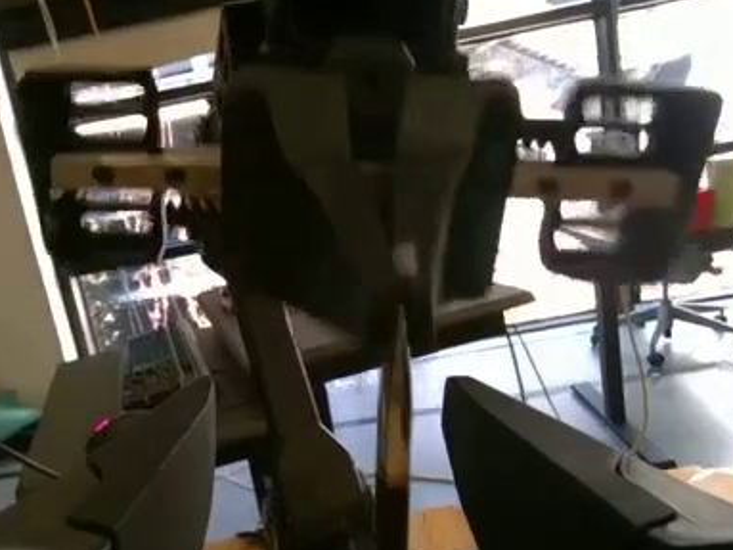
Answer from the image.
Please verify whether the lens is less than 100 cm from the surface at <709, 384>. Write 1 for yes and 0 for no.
0

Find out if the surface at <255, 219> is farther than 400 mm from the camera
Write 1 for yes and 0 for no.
0

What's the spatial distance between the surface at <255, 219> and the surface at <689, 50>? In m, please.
Roughly 3.841 m.

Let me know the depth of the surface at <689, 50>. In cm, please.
Roughly 343.1 cm.

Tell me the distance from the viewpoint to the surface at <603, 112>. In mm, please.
Roughly 185 mm.

